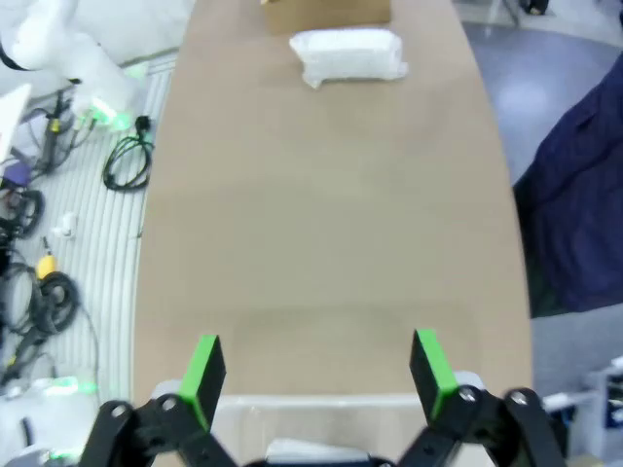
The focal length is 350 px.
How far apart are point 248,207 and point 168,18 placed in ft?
5.653

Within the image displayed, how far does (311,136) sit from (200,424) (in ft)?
1.677

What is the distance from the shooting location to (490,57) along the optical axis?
156.8 centimetres

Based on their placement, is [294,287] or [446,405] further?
[294,287]

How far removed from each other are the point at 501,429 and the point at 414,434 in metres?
0.394

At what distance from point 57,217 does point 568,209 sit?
3.677 ft

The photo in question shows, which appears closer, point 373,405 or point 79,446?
point 373,405

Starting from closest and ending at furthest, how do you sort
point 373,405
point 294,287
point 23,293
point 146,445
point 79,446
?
point 146,445 < point 373,405 < point 294,287 < point 79,446 < point 23,293

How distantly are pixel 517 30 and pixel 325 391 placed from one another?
2.224 metres

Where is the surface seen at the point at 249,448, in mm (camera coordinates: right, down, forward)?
(-86, 289, 432)

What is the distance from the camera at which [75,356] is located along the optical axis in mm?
655

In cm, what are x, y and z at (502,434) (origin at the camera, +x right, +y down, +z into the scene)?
(5.5, 5.6, 8.1)

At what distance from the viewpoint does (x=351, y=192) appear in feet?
1.688

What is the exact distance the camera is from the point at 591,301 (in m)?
0.472

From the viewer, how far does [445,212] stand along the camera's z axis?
0.484m

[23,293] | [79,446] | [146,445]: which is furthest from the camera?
[23,293]

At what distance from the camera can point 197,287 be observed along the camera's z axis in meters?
0.512

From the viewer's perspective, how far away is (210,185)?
556 mm

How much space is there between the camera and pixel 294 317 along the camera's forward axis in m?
0.478

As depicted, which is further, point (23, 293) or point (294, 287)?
point (23, 293)

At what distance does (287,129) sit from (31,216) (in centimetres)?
77.9

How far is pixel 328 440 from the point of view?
424 millimetres

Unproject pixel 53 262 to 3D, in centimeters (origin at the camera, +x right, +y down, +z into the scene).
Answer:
(-64.1, 5.3, 71.6)
